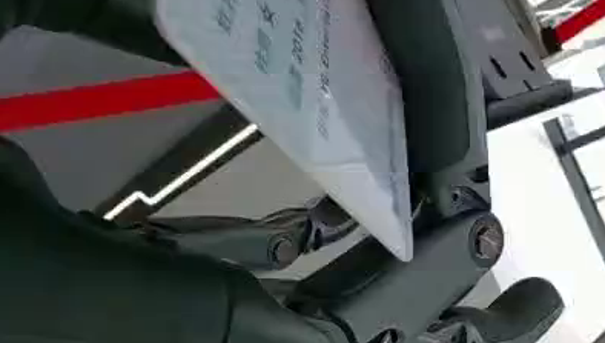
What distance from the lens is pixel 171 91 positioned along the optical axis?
962 mm

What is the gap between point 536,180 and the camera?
3447 mm

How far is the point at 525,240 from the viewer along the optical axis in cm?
319.6

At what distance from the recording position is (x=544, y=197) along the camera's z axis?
11.238 feet

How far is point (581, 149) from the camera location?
12.188ft

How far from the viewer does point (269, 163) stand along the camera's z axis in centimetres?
398.6
